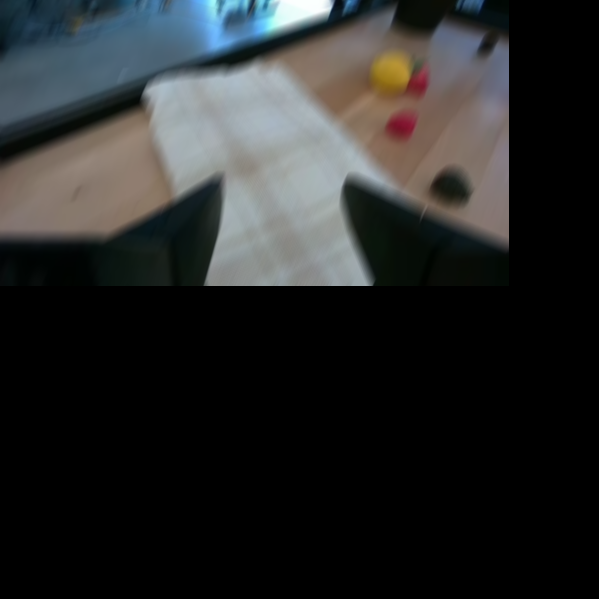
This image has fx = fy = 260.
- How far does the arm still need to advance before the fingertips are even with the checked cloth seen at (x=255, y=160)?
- 10.5 centimetres.
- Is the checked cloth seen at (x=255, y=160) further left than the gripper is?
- Yes.
